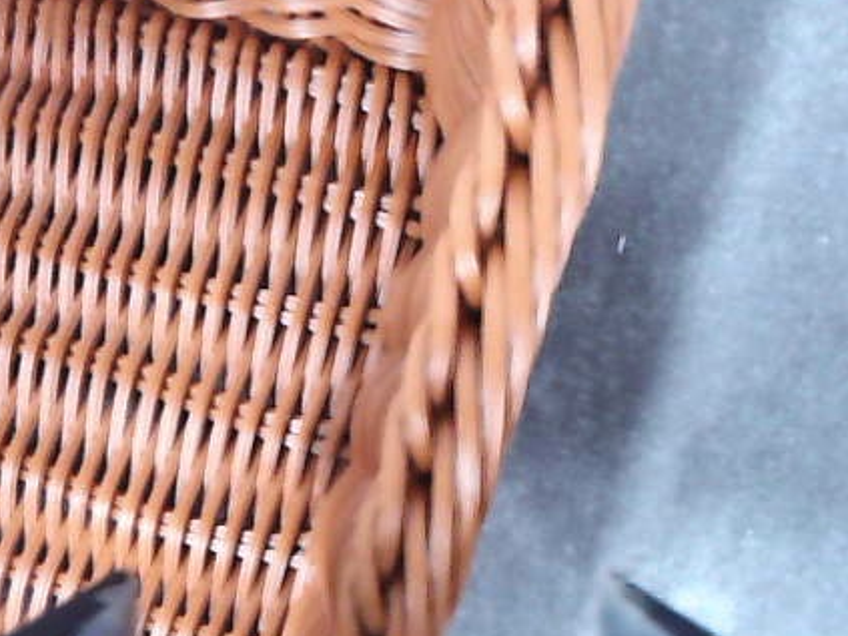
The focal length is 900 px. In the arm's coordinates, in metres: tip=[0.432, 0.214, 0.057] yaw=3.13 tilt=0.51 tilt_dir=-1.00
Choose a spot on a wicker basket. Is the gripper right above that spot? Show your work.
Wicker basket: pixel (149, 251)
Where the gripper would land: (384, 593)
Offset right in the picture ≈ -0.056 m
Offset up in the picture ≈ 0.059 m
Picture right, in the arm's axes = (cos(yaw), sin(yaw)) = (cos(3.13), sin(3.13)) = (-1.000, 0.012)
Picture up, in the arm's axes = (-sin(yaw), cos(yaw)) = (-0.012, -1.000)
Move = offset right · picture right + offset up · picture up = -0.056 · (-1.000, 0.012) + 0.059 · (-0.012, -1.000) = (0.055, -0.060) m
Goal = tip + move = (0.432, 0.214) + (0.055, -0.060) = (0.487, 0.154) m
Length of the move = √(0.055² + (-0.060)²) = 0.081 m
Lined up (within 0.02 m)? 0.081 ≥ 0.02, so no
